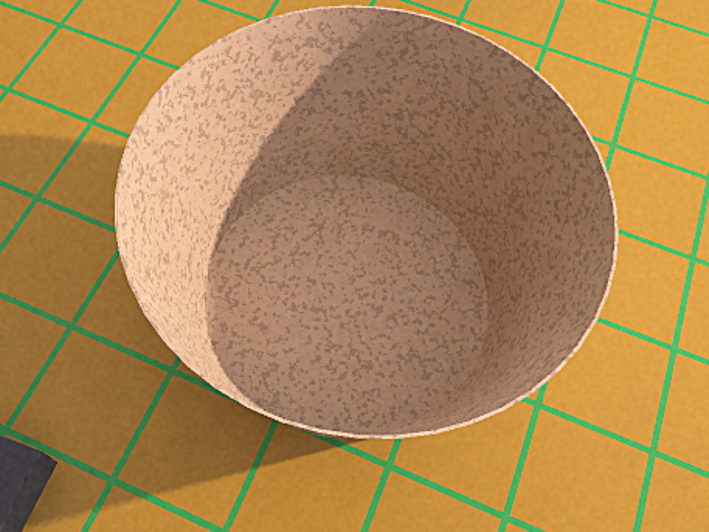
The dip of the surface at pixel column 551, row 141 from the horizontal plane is 78°.
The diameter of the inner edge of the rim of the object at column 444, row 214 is 168 mm.
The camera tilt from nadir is 27°.
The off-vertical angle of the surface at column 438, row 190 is 13°.
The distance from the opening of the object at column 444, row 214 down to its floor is 89 mm.
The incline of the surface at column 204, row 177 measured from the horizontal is 77°.
